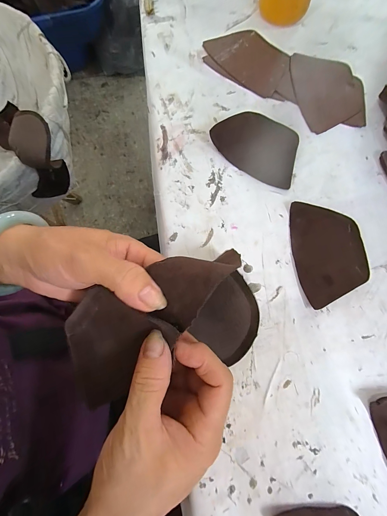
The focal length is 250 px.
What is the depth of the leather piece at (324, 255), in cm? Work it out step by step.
Edge pixels: (295, 201), (322, 308)
Actual size: about 11.6 cm
Size in the image = sqrt((322 - 295)^2 + (308 - 201)^2) = 110 px
Depth = focal length * actual size / size in the image = 250 * 11.6 / 110 = 26.4 cm
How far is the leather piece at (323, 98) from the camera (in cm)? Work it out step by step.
Edge pixels: (319, 58), (319, 134)
Actual size: about 9.7 cm
Size in the image = 134 - 58 = 76 px
Depth = focal length * actual size / size in the image = 250 * 9.7 / 76 = 31.9 cm
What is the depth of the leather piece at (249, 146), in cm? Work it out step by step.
Edge pixels: (209, 130), (293, 170)
Actual size: about 10.7 cm
Size in the image = sqrt((293 - 209)^2 + (170 - 130)^2) = 93 px
Depth = focal length * actual size / size in the image = 250 * 10.7 / 93 = 28.8 cm
